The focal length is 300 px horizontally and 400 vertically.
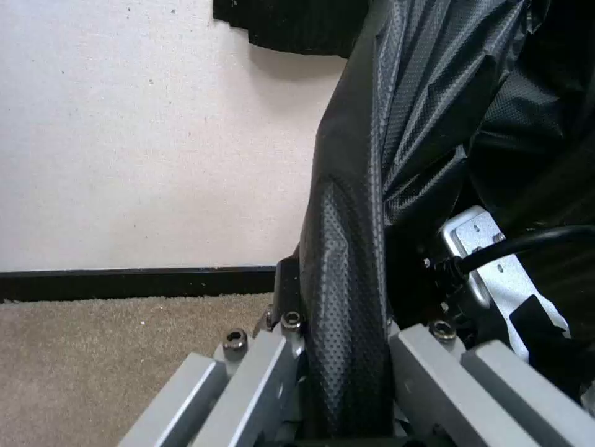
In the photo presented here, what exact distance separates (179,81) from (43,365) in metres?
0.413

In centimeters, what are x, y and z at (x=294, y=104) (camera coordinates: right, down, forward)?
(-0.3, -14.6, 48.5)

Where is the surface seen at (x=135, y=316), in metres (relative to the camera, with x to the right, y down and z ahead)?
(-0.306, 0.128, 0.573)

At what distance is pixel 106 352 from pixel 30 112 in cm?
30.4

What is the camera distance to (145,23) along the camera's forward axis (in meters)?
0.389

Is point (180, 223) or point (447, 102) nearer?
point (447, 102)

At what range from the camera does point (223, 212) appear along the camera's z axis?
559mm

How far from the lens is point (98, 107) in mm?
428

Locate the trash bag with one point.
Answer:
(347,298)

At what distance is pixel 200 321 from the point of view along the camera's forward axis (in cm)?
59.2

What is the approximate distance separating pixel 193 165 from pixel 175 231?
11.4 centimetres

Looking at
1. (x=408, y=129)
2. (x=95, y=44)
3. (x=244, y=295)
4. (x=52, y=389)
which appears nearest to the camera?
(x=408, y=129)

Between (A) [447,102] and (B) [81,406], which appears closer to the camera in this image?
(A) [447,102]

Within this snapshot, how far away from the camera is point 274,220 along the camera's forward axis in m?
0.591

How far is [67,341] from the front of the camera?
52.1 centimetres

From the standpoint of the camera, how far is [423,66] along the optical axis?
0.420 feet

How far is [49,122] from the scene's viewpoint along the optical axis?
0.425 meters

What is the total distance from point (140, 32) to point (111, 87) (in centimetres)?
7.4
